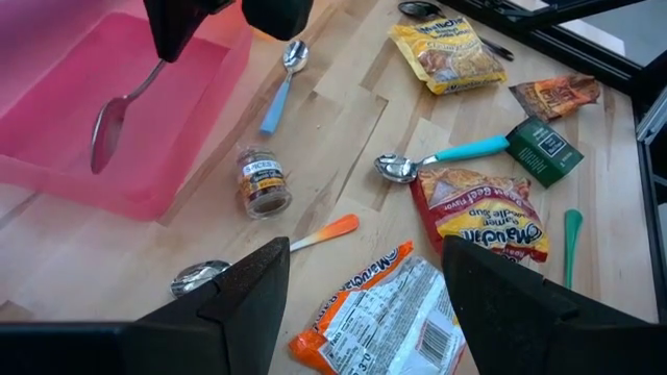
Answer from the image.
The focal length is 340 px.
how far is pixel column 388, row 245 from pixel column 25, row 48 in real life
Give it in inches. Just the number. 16
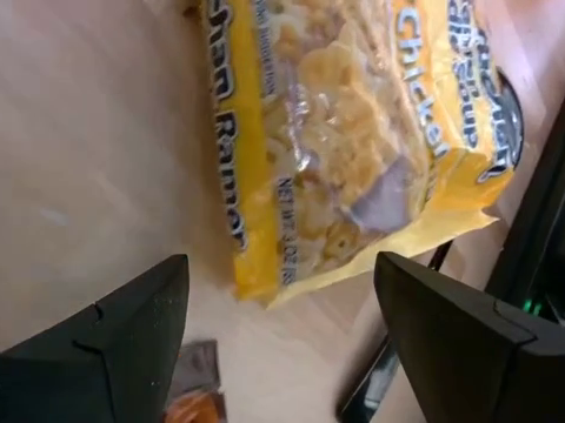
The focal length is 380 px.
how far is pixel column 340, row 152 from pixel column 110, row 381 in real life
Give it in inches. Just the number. 3
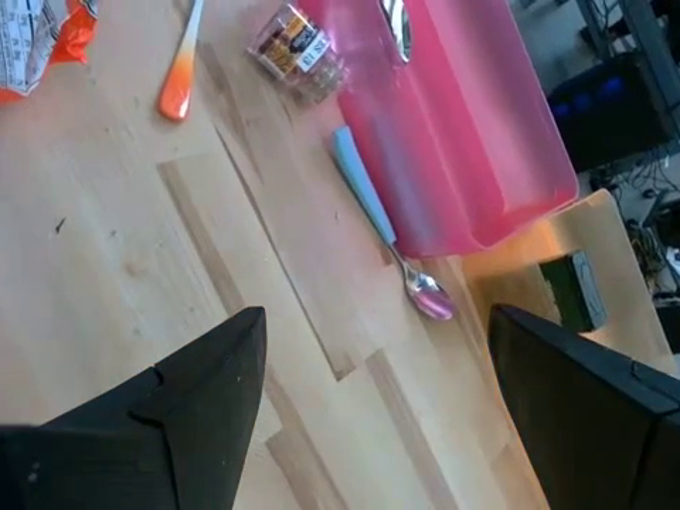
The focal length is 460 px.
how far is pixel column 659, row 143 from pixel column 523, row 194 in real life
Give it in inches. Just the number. 93
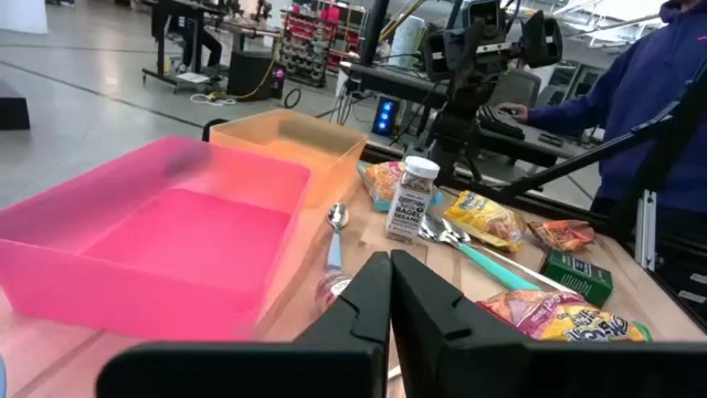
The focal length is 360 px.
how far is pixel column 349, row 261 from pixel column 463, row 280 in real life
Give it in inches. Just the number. 6
